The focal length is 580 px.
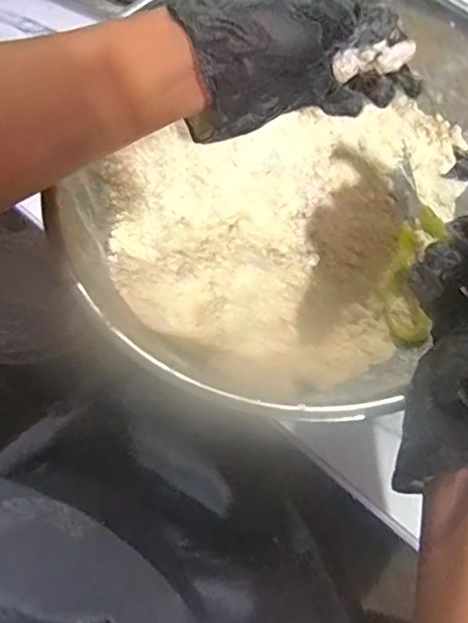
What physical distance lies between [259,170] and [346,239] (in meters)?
0.08

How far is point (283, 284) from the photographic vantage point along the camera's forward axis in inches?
16.18

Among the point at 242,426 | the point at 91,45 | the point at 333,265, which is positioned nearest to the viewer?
the point at 91,45

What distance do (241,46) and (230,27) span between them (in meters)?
0.01

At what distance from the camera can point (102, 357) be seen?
48.4 centimetres

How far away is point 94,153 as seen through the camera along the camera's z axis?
31.1 centimetres

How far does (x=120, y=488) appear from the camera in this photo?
1.603 feet

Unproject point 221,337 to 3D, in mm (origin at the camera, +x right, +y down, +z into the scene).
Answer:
(-7, 17, 380)

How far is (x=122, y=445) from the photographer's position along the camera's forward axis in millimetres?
490

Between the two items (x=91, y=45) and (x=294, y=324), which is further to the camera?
(x=294, y=324)

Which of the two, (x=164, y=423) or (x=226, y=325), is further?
(x=164, y=423)

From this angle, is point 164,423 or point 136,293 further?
point 164,423

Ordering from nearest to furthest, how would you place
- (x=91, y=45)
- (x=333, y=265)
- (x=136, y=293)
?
(x=91, y=45)
(x=136, y=293)
(x=333, y=265)

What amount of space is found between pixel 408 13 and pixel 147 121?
21.4 centimetres

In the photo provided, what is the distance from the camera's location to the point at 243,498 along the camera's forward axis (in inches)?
18.71

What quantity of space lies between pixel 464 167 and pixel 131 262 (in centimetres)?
21.3

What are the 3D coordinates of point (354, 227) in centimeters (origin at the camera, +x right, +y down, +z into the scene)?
(9.0, -6.3, 42.6)

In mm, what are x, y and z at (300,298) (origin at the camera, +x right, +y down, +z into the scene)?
(48, -10, 414)

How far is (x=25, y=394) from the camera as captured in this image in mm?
483

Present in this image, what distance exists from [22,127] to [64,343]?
9.38 inches

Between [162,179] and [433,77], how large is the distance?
0.21 m

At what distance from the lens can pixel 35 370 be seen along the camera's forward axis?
1.583ft

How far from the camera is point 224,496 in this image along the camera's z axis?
479 millimetres
